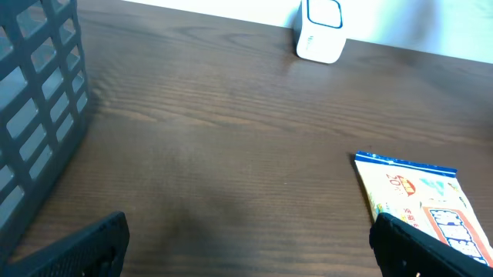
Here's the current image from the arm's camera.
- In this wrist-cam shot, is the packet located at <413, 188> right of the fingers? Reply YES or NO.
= YES
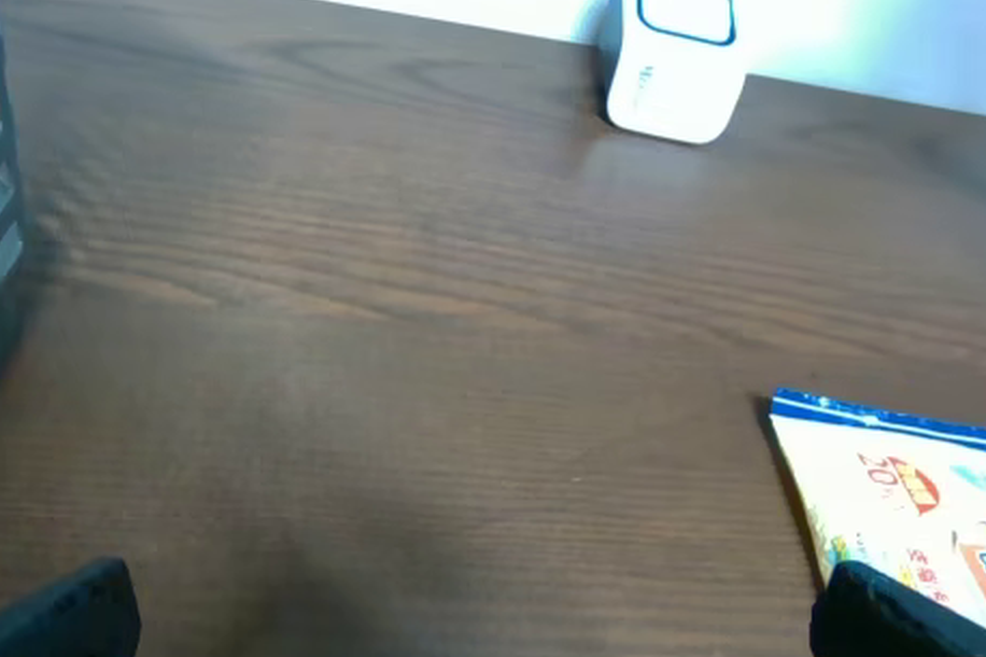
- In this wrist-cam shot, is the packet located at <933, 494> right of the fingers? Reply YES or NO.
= YES
